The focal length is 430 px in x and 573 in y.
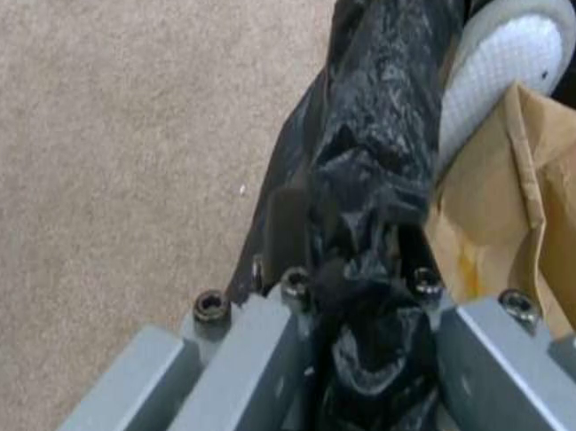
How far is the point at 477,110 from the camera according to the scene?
0.591 ft

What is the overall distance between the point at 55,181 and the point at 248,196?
0.558 ft

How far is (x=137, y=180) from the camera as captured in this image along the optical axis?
39.8 centimetres

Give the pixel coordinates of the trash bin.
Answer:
(391, 102)

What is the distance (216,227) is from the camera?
40.4 centimetres

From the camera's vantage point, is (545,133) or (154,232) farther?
(154,232)

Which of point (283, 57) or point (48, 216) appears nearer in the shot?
point (48, 216)

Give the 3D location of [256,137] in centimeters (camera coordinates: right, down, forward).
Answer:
(-3.2, -6.1, 44.5)

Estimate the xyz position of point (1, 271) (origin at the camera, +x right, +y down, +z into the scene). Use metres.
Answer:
(-0.227, 0.033, 0.346)

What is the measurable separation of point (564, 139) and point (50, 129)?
1.302 feet

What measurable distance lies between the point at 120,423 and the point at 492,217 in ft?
0.51

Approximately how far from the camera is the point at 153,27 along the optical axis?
1.494 feet

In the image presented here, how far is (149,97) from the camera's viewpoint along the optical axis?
0.43 metres

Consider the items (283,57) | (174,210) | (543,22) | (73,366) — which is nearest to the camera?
(543,22)

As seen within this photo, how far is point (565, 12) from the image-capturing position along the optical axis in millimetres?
167

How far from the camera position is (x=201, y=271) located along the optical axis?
387mm

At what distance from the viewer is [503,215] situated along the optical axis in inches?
6.89

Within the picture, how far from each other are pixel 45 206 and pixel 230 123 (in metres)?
0.18
